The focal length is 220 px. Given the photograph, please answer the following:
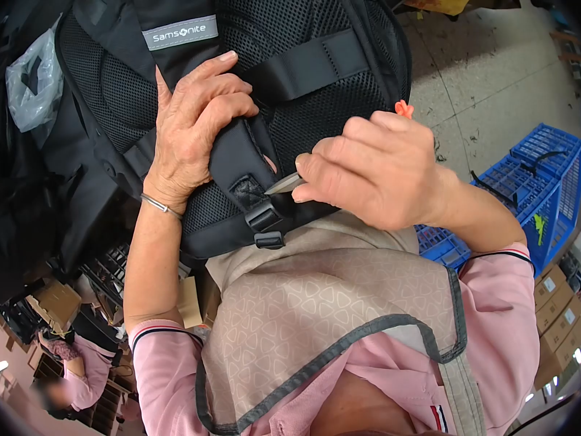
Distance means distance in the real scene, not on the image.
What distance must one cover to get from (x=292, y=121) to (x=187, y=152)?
0.10 metres

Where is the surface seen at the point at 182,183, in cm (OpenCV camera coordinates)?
(-10.4, -3.3, 19.6)

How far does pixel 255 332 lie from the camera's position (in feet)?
0.57

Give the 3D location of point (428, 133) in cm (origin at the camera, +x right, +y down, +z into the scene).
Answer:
(9.2, -5.5, 12.0)

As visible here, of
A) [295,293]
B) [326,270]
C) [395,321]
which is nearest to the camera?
[395,321]

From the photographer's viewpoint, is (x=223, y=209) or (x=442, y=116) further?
(x=442, y=116)

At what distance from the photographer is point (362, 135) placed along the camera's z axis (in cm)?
12.3

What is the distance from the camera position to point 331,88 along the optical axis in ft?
0.51

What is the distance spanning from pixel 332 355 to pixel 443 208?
0.509 feet

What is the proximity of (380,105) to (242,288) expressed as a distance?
21.8 centimetres

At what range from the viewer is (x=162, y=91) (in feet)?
0.49

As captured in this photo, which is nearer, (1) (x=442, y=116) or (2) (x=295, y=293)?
(2) (x=295, y=293)

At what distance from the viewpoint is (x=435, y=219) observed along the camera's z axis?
0.16 metres

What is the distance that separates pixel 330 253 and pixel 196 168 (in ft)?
0.56

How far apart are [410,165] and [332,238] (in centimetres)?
18.7

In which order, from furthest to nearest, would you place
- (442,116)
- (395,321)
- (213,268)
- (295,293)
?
(442,116) → (213,268) → (295,293) → (395,321)

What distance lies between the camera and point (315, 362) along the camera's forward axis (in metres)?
0.15

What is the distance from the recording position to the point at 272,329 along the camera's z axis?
0.17m

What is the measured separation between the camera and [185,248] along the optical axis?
26.1 centimetres

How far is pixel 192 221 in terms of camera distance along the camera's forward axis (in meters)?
0.25

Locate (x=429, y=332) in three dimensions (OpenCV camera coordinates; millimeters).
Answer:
(107, 88, 131)

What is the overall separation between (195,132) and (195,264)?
0.21 metres
